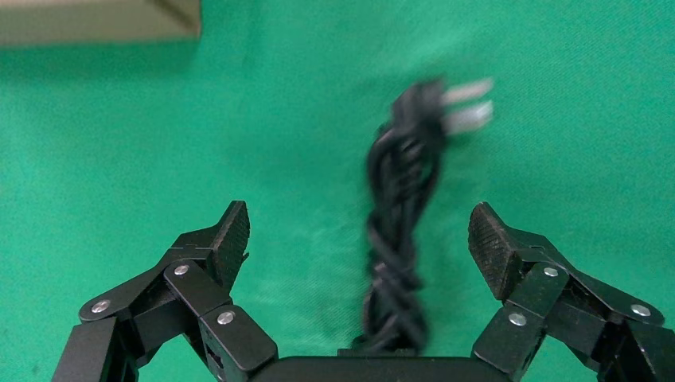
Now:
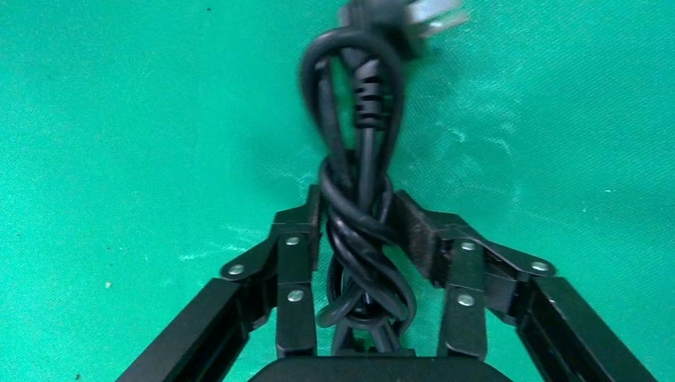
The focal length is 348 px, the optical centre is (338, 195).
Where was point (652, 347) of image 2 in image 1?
hidden
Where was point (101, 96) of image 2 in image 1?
[164, 166]
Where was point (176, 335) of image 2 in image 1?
on the gripper
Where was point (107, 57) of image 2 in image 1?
[171, 137]
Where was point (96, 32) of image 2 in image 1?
[163, 119]
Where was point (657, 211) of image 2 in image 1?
[603, 243]
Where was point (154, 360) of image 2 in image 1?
on the gripper
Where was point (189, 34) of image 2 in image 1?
[235, 119]
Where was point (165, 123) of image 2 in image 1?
[214, 186]
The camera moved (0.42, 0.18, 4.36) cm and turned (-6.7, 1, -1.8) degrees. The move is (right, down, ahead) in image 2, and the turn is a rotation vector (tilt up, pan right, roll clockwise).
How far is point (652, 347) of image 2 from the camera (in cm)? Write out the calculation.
In image 1: hidden, so can't triangulate
Depth ≈ 15.2 cm
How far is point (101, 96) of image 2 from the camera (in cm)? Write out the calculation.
In image 1: (164, 166)
Lens distortion: small
Without the rotation = (164, 166) rotated by (6.7, -1, 1.8) degrees = (155, 118)
Disparity in x = 155 − 101 = 54 px
Pixels from centre = 155 − 338 = -183 px
Depth = (focal length × move right − pixels from centre × move ahead) ÷ disparity = (348 × 0.42 − (-183) × 4.36) ÷ 54 = (146.16 − (-797.88)) ÷ 54 = 944.04 ÷ 54 = 17.5 cm
